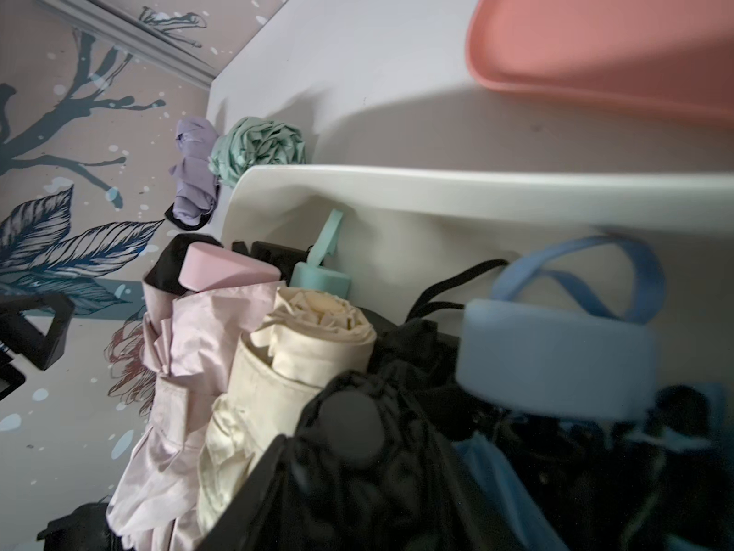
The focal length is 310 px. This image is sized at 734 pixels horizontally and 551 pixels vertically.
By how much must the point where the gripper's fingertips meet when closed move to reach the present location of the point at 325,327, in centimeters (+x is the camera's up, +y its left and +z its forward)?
(3.1, 1.3, 2.4)

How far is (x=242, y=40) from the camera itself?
571 mm

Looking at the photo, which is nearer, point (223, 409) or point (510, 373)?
point (510, 373)

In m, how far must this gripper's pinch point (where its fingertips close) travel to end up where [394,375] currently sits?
0.030

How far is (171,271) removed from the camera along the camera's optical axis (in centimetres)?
19.4

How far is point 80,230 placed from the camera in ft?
1.990

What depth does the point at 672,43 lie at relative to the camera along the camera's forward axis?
0.384 feet

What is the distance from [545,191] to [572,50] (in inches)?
4.23

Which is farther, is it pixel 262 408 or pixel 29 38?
pixel 29 38

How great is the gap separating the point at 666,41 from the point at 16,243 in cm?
88.3

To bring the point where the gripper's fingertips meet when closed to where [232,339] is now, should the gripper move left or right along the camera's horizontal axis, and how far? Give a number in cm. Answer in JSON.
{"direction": "left", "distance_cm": 7.2}

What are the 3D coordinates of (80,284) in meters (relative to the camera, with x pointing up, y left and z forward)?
(-0.018, 0.599, 0.620)

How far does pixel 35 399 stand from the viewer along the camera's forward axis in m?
0.600

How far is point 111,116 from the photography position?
2.002 feet

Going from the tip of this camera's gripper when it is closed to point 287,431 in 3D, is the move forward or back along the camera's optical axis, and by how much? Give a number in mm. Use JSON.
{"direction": "forward", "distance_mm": 18}

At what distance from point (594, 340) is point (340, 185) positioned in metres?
0.128

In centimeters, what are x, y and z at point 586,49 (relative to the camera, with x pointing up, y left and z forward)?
(9.2, -9.5, 13.7)

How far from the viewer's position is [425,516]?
0.229 ft

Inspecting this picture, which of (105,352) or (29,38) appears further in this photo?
(105,352)

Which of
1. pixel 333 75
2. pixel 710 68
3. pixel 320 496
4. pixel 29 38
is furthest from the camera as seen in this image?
pixel 29 38

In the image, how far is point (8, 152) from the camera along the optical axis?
52.5 cm

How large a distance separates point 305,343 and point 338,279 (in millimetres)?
101

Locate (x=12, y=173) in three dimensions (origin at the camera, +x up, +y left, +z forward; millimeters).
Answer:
(172, 647, 533)

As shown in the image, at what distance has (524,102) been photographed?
157mm

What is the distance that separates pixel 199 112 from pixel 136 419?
0.703 m

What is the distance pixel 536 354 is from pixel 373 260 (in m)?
0.148

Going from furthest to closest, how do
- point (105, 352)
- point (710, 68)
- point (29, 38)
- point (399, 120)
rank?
1. point (105, 352)
2. point (29, 38)
3. point (399, 120)
4. point (710, 68)
